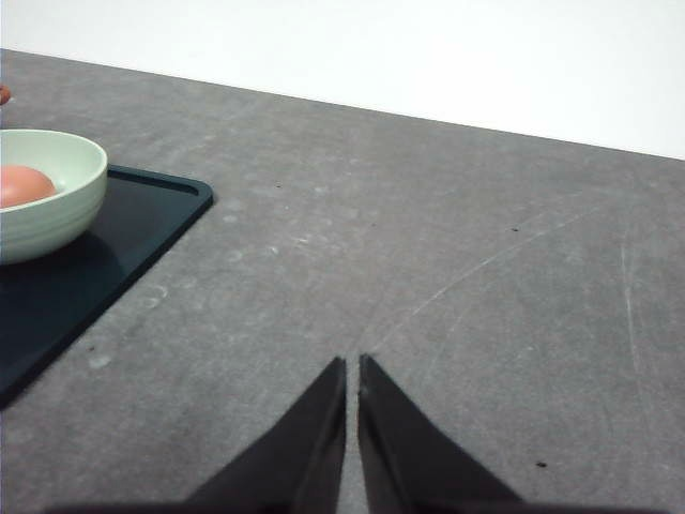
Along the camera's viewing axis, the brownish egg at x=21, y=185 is 0.325 metres out.
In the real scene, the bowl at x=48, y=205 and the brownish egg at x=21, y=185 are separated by 0.061 metres, point to point.
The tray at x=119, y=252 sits 0.347 metres from the camera.
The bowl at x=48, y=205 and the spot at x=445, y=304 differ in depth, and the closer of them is the bowl at x=48, y=205.
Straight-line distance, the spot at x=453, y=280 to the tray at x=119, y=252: 0.245 metres.
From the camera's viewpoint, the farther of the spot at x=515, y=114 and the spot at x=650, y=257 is the spot at x=515, y=114.
